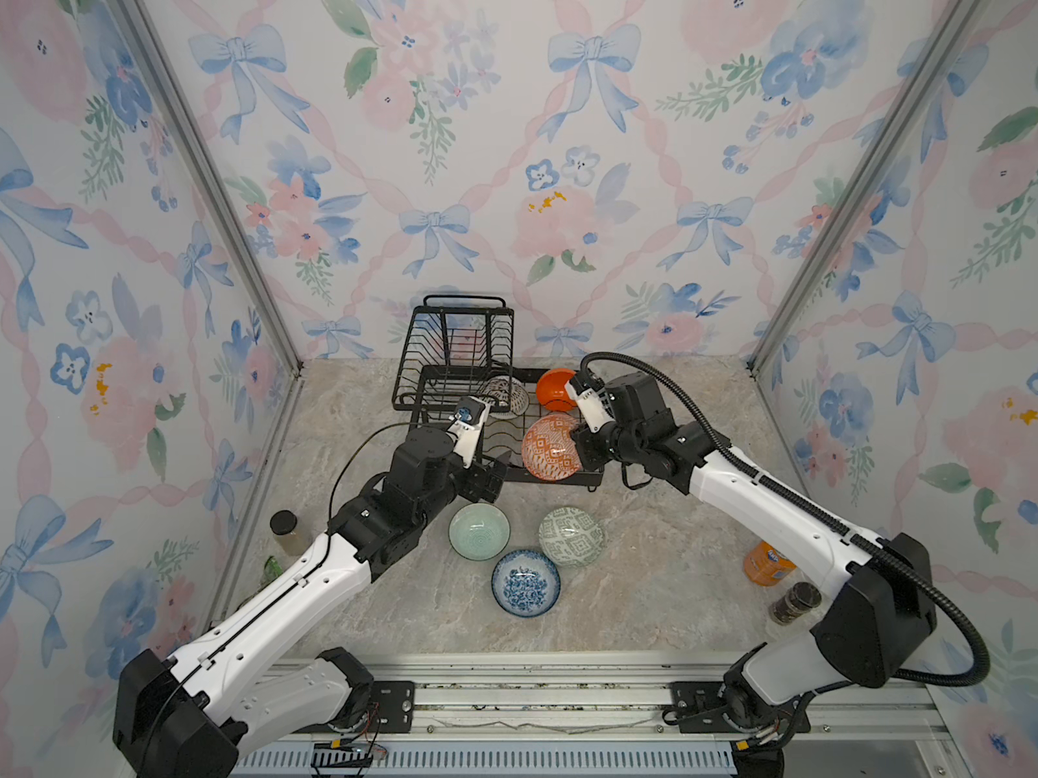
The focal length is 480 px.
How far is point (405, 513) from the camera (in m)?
0.559
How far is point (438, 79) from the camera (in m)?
0.796
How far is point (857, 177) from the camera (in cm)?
89.0
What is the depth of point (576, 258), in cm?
105.0
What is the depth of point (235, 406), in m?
1.005
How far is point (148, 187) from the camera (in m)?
0.762
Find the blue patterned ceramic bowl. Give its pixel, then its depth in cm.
(526, 583), 87.1 cm
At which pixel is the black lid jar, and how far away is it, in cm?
(284, 523), 84.6 cm
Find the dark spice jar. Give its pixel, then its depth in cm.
(791, 606), 78.6 cm
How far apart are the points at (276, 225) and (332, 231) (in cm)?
11.0
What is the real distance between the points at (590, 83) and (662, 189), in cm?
23.9
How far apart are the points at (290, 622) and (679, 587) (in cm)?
68.5
